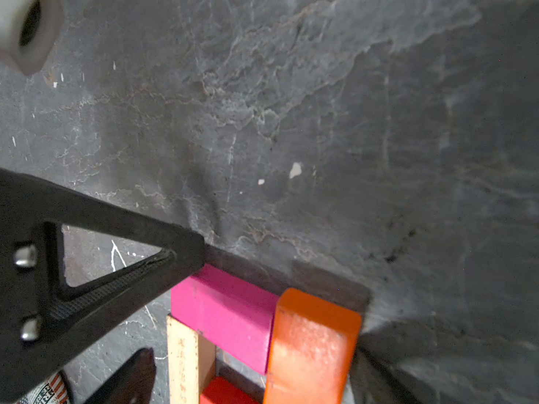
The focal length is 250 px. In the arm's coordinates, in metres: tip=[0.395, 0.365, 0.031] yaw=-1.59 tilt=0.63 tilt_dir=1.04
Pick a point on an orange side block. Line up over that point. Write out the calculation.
Orange side block: pixel (317, 329)
Going straight down, the gripper lands at: (265, 352)
Error right in the image ≈ 0.021 m
Error up in the image ≈ 0.017 m
Image right, in the arm's axes = (cos(yaw), sin(yaw)) = (cos(-1.59), sin(-1.59)) = (-0.019, -1.000)
Image up, in the arm's axes = (-sin(yaw), cos(yaw)) = (1.000, -0.019)
Move = error right × image right + error up × image up = 0.021 × (-0.019, -1.000) + 0.017 × (1.000, -0.019) = (0.017, -0.021) m
Goal = tip + move = (0.395, 0.365) + (0.017, -0.021) = (0.412, 0.344) m
Length of the move = √(0.017² + (-0.021)²) = 0.027 m
Lined up to begin with (within 0.02 m)? 0.027 ≥ 0.02, so no
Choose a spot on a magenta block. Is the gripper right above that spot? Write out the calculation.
Magenta block: pixel (219, 304)
Going straight down, the gripper lands at: (265, 352)
Error right in the image ≈ -0.024 m
Error up in the image ≈ 0.013 m
Image right, in the arm's axes = (cos(yaw), sin(yaw)) = (cos(-1.59), sin(-1.59)) = (-0.019, -1.000)
Image up, in the arm's axes = (-sin(yaw), cos(yaw)) = (1.000, -0.019)
Move = error right × image right + error up × image up = -0.024 × (-0.019, -1.000) + 0.013 × (1.000, -0.019) = (0.013, 0.024) m
Goal = tip + move = (0.395, 0.365) + (0.013, 0.024) = (0.408, 0.389) m
Length of the move = √(0.013² + 0.024²) = 0.027 m
Lined up (within 0.02 m)? 0.027 ≥ 0.02, so no
